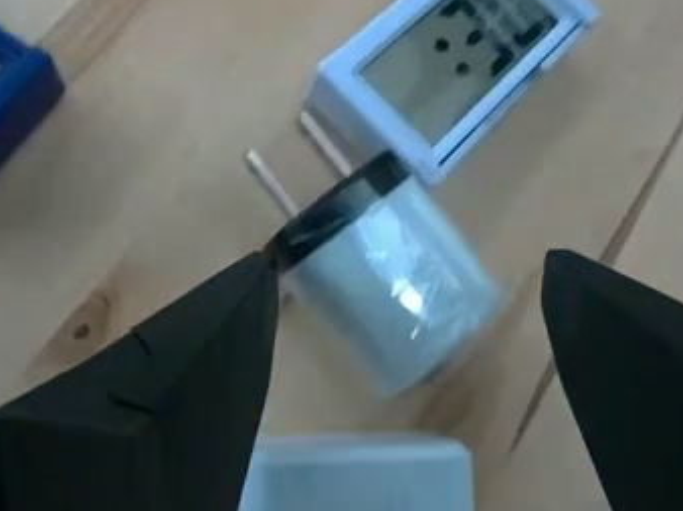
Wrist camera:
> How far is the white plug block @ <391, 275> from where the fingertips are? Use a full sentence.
From the fingertips, the distance to the white plug block @ <391, 275> comes to 0.4 cm.
